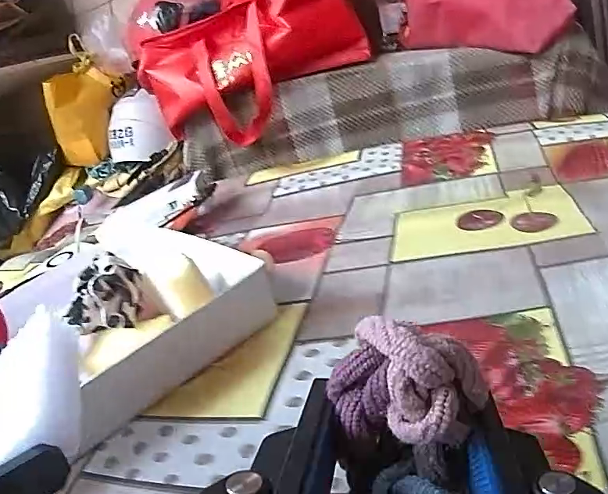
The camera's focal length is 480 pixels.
The distance between the camera and the point at 151,102 comes out to 37.1 inches.
The distance between the camera and the point at 4,228 comes out to 39.7 inches.
The distance between the camera and the point at 39,187 comes out to 39.6 inches.
The distance between the camera and the point at 527,110 comes out to 24.6 inches.
The distance between the camera and the point at 120,252 comes out to 19.2 inches.
The distance between the camera and the point at 334,221 comes out to 18.4 inches.
Relative to the camera, the point at 91,417 sits at a depth of 9.5 inches.
From the point at 4,228 to the point at 120,252 it is 29.7 inches.
